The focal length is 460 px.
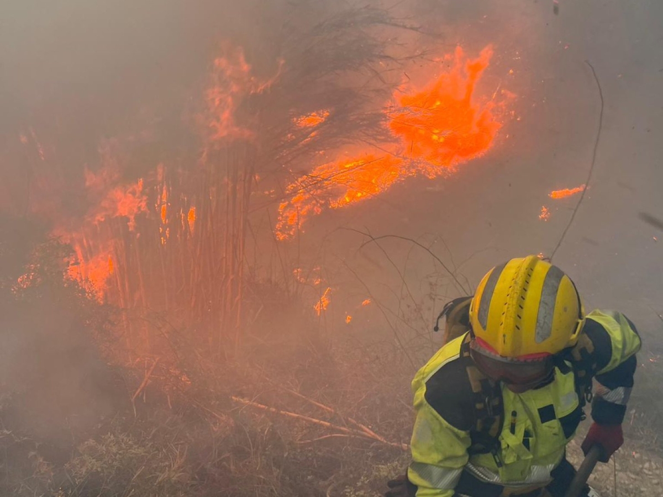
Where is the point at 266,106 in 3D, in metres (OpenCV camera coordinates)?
(-0.79, -1.72, 5.56)

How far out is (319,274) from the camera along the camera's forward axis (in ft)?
21.3

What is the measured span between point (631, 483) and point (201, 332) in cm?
426

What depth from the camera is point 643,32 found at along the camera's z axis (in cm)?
996

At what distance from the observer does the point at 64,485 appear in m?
3.54

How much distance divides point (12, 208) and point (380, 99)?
468 centimetres

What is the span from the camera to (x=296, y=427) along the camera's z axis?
4.16m

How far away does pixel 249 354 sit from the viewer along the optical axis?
5289 millimetres

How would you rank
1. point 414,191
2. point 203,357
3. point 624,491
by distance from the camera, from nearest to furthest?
1. point 624,491
2. point 203,357
3. point 414,191

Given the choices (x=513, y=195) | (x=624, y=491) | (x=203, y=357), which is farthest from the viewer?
(x=513, y=195)

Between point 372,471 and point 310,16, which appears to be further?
point 310,16

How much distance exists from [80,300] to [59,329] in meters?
0.43

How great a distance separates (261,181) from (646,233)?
10445 mm

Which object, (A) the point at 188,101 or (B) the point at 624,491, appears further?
(A) the point at 188,101

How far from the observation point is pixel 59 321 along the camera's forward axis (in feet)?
15.5

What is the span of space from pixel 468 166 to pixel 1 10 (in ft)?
25.6

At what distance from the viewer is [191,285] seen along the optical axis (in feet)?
17.7

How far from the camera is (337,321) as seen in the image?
707cm

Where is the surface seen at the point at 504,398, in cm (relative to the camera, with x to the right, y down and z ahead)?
(66, 57, 175)

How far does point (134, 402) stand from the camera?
4.32 metres

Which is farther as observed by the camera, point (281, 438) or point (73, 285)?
point (73, 285)

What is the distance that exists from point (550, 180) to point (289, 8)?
7524 millimetres

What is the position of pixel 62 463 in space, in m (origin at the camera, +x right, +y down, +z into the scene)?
(-2.22, 1.77, 3.79)
